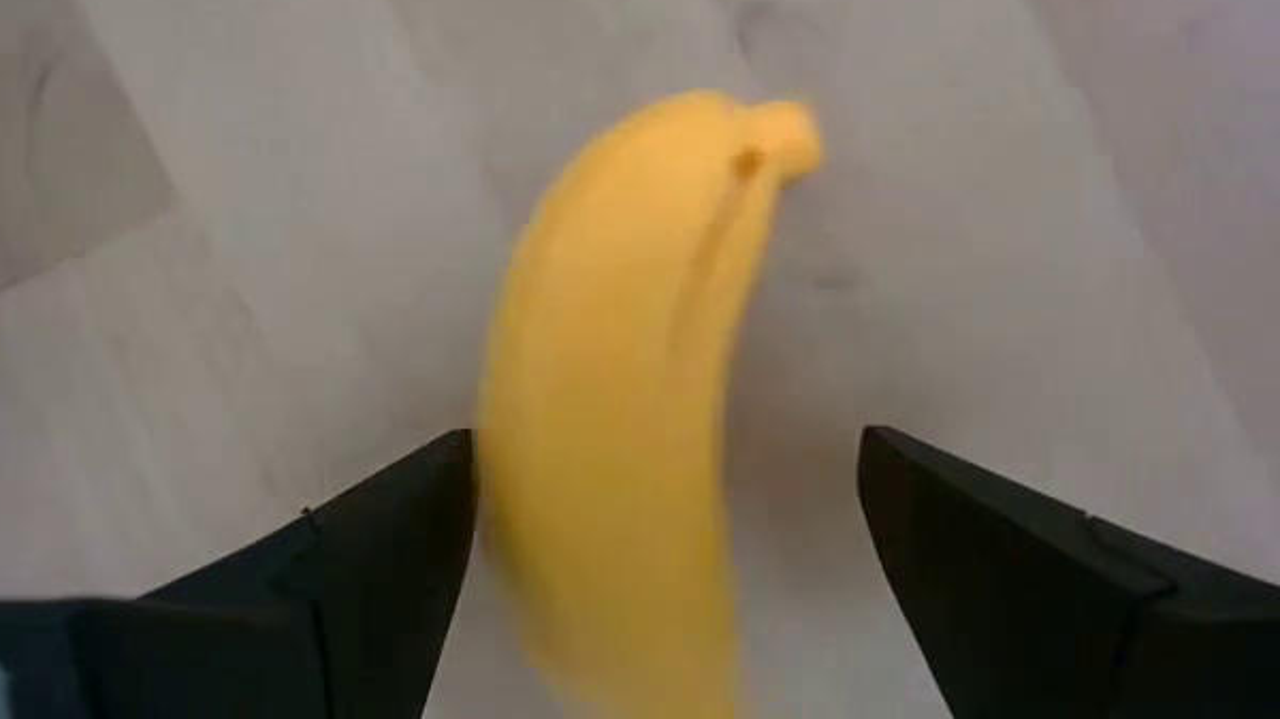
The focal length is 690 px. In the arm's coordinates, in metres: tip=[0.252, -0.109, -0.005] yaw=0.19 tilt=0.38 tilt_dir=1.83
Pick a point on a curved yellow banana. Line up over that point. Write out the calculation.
Curved yellow banana: at (632, 269)
Spot straight below the gripper: (666, 454)
Offset right in the picture ≈ -0.006 m
Offset up in the picture ≈ 0.028 m
Picture right, in the arm's axes = (cos(yaw), sin(yaw)) = (cos(0.19), sin(0.19)) = (0.982, 0.189)
Picture up, in the arm's axes = (-sin(yaw), cos(yaw)) = (-0.189, 0.982)
Move = offset right * picture right + offset up * picture up = -0.006 * (0.982, 0.189) + 0.028 * (-0.189, 0.982) = (-0.011, 0.026) m
Goal = tip + move = (0.252, -0.109) + (-0.011, 0.026) = (0.241, -0.083) m
Distance to move = sqrt((-0.011)^2 + 0.026^2) = 0.028 m
Lined up before moving (within 0.02 m)? 0.028 >= 0.02, so no
